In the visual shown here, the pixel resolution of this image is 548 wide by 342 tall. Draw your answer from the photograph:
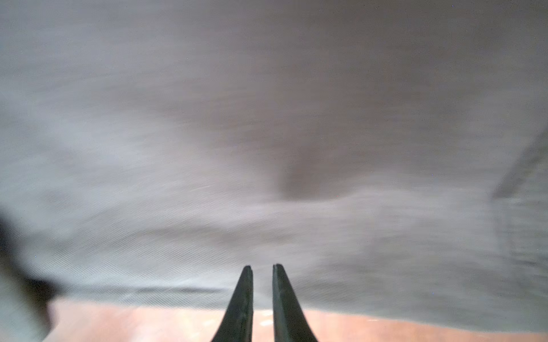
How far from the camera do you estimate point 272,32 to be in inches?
3.59

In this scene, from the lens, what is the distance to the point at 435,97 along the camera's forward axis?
0.298 ft

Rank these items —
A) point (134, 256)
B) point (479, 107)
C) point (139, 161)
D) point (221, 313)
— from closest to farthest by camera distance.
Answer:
point (479, 107), point (139, 161), point (134, 256), point (221, 313)

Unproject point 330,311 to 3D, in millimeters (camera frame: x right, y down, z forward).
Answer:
(49, 103, 149)

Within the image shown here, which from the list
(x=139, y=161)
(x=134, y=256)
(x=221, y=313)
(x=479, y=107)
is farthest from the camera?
(x=221, y=313)

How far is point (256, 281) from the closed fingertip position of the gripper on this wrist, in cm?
6.0

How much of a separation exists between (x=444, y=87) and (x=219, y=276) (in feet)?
0.572

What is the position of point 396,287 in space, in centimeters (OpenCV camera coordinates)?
(8.7, 7.5, 12.9)

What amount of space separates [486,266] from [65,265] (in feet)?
1.013

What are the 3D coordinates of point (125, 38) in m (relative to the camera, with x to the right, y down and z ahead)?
(-0.074, -0.063, 0.099)

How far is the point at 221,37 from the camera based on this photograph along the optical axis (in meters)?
0.094

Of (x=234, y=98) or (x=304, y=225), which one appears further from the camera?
(x=304, y=225)

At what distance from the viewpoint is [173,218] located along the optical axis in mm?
129

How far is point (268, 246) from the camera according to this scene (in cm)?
13.3

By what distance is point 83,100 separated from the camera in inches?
4.39

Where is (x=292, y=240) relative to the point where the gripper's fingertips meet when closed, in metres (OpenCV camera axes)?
(0.017, -0.006, 0.034)

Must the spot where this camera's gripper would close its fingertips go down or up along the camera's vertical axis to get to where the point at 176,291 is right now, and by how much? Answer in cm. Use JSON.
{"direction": "down", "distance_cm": 4.6}

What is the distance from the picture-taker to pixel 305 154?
0.108 metres

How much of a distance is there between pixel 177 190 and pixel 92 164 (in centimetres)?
5.7

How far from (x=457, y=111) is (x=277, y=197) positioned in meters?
0.098

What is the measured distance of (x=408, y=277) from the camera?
12.4cm

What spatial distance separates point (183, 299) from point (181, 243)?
0.064m

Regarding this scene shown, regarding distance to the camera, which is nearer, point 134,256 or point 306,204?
point 306,204

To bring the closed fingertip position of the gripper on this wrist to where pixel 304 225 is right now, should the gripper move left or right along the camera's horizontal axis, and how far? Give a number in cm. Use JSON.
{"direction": "right", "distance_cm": 2.3}

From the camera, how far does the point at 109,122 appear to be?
4.47 inches

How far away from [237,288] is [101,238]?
13.0 cm

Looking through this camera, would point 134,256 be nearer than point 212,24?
No
